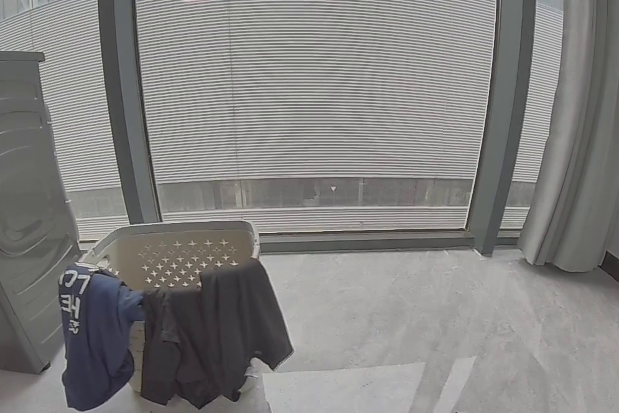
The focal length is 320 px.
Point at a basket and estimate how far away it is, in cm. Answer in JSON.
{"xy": [167, 253], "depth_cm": 80.4}
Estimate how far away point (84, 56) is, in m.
1.008
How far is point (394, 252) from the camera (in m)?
1.375
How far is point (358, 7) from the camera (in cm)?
101.6
